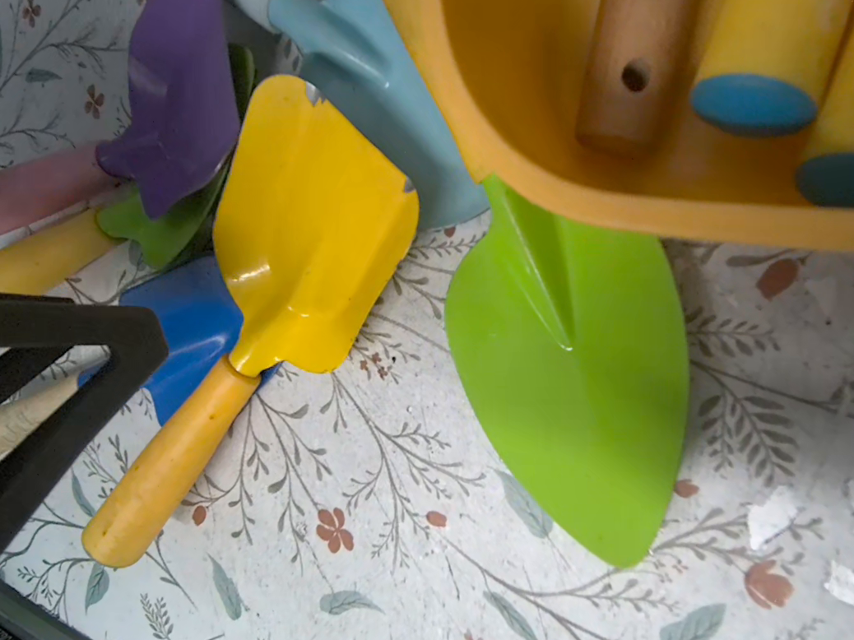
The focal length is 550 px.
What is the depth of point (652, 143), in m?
0.146
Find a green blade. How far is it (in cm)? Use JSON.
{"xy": [566, 315], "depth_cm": 17.3}
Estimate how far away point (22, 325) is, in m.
0.142
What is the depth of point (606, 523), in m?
0.164
